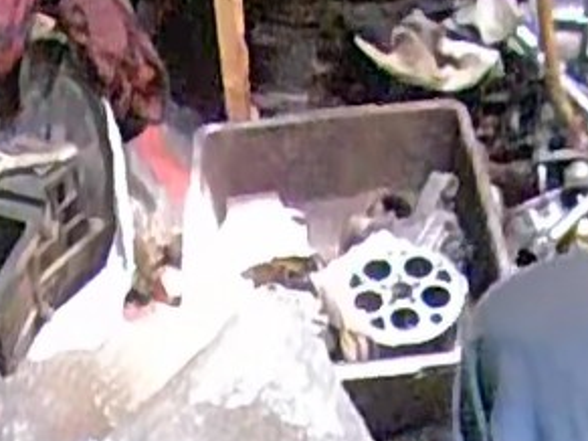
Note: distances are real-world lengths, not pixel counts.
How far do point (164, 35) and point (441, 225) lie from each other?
392mm

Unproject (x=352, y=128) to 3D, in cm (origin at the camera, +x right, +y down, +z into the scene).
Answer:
(6.8, -10.7, 135.0)

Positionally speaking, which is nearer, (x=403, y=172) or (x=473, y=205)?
(x=473, y=205)

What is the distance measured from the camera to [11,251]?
109.3cm

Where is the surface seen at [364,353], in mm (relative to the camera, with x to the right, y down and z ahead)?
(65, 121, 1087)

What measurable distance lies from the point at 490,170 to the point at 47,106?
1.598 ft

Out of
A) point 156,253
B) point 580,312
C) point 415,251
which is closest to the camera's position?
point 580,312

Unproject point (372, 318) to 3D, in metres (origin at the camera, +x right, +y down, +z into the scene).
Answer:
(0.074, 0.091, 1.103)

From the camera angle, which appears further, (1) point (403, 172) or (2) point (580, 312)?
(1) point (403, 172)

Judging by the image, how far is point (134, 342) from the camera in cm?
125.8

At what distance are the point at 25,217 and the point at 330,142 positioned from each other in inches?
15.86

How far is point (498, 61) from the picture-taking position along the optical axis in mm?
1348

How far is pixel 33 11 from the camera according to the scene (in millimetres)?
1184

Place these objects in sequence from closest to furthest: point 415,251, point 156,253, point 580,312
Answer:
point 580,312, point 415,251, point 156,253

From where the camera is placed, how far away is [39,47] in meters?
1.200

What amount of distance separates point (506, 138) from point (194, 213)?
393mm

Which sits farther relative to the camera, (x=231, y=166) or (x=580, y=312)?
(x=231, y=166)

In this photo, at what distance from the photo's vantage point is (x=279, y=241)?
1213 millimetres

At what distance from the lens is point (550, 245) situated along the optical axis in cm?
122.4

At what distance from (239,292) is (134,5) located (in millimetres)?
352

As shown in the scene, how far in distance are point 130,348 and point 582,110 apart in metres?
0.574

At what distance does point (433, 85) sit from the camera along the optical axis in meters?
1.348

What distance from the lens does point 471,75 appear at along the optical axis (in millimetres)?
1350
